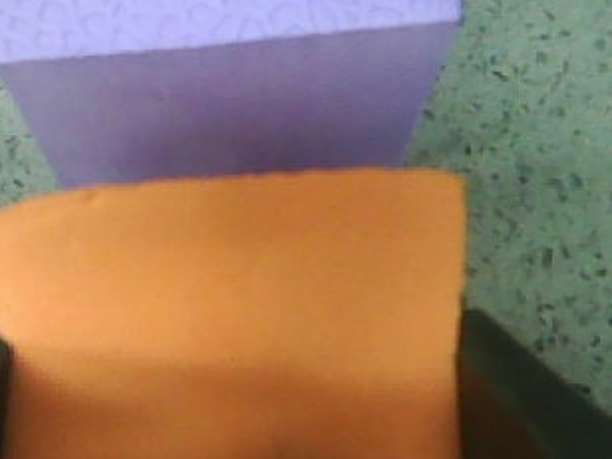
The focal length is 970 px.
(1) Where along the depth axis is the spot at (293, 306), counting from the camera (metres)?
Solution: The spot at (293, 306) sits about 0.105 m away.
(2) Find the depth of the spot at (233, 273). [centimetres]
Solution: Looks like 10.4 cm.
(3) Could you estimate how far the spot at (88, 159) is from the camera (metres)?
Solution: It's 0.154 m away.
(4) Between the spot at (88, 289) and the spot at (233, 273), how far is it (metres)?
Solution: roughly 0.016 m
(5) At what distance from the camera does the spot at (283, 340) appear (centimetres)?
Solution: Looks like 10.4 cm.
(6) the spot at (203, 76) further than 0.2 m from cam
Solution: No.
